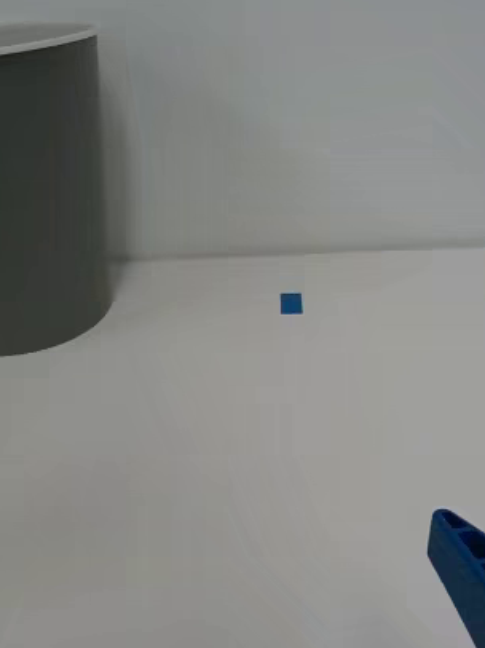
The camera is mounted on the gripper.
**Question:** Pixel column 37, row 497 nearer to the lens than pixel column 219, row 126? Return a boolean.
**Answer:** true

**Question:** Seen from the camera, which is farther off, pixel column 441, row 647 or pixel column 267, row 466?
**Answer:** pixel column 267, row 466

**Question:** Depth of pixel column 386, row 149 from the viewer (cm)?
**Answer:** approximately 60.5 centimetres

